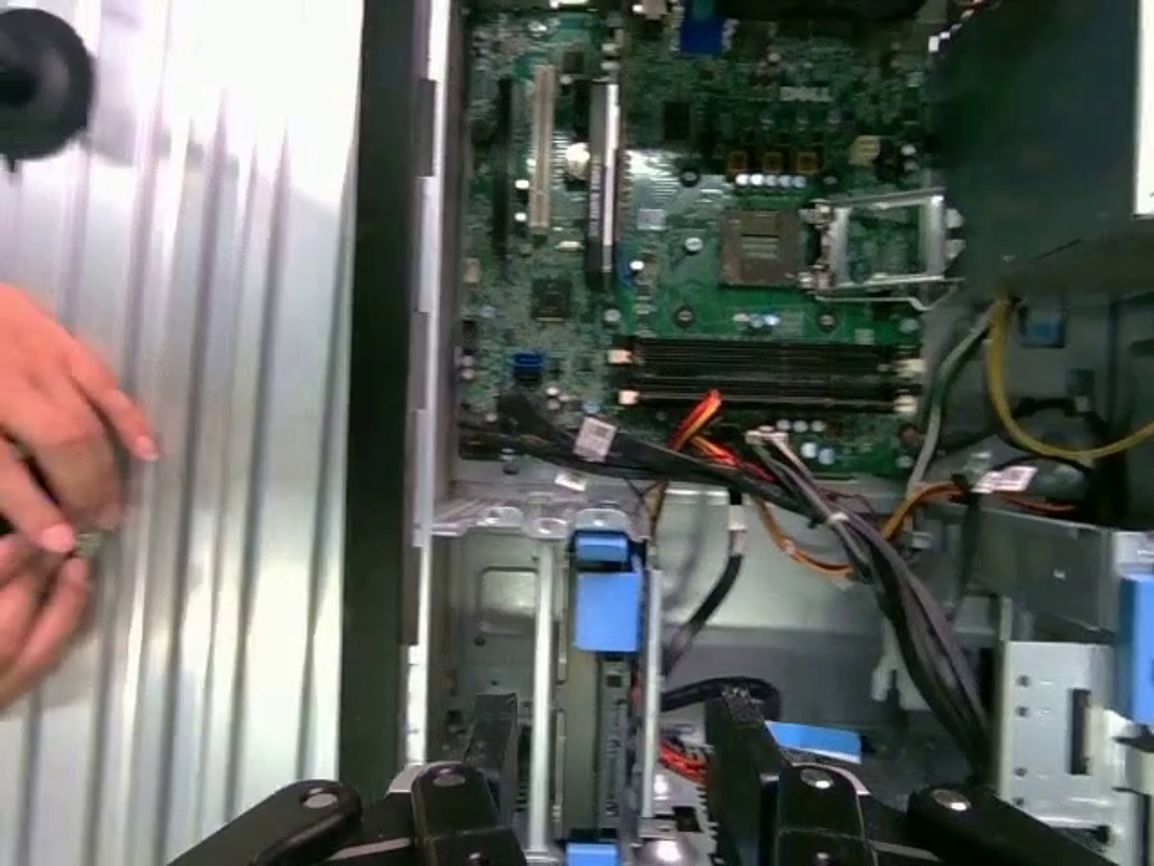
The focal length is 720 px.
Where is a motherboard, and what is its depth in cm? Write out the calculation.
Location: (704, 199)
Edges: (464, 227), (931, 244)
Apparent span = √((931 − 464)² + (244 − 227)²) = 467 px
True span ≈ 24.1 cm
Depth = focal length × true span / apparent span = 720 × 24.1 / 467 = 37.2 cm
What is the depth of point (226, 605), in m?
0.40
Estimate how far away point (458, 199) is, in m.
0.38
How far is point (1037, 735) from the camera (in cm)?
23.3
